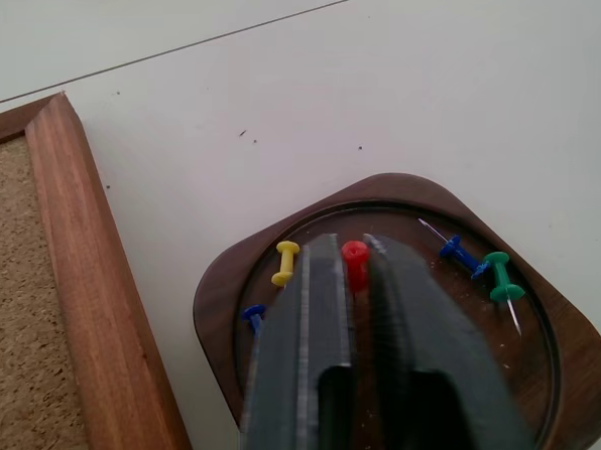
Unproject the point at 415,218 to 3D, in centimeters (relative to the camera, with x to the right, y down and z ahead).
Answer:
(3.8, -0.2, 13.3)

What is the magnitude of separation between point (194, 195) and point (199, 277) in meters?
0.04

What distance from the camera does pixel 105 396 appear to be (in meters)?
0.10

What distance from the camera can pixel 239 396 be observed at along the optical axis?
101mm

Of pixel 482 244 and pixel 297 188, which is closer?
pixel 482 244

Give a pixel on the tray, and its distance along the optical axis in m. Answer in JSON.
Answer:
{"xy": [403, 217], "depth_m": 0.133}

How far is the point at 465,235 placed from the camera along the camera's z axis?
5.08 inches

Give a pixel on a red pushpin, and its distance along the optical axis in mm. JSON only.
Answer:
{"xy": [355, 254], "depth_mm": 96}

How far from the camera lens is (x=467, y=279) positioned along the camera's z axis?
4.75 inches

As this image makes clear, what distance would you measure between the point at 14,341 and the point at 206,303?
0.06 m

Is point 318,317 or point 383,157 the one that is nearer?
point 318,317

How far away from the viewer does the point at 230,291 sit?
0.381 feet

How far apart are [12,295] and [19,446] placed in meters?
0.04

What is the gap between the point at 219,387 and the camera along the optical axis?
10.5cm

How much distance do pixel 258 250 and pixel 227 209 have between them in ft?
0.10

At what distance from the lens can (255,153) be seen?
16.4 centimetres

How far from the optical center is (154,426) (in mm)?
93

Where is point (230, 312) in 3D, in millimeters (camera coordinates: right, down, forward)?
(-20, 25, 112)
